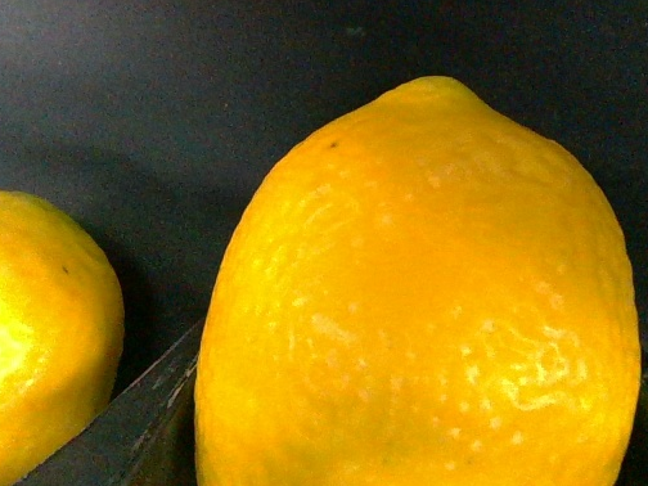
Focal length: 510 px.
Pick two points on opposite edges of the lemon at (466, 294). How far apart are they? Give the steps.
Actual span ~ 5.9 cm
Endpoints: (212, 294), (633, 294)
Span in the image = 633 - 212 = 421 px
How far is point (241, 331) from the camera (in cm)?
6.6
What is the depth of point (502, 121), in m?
0.074
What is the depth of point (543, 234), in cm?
6.3
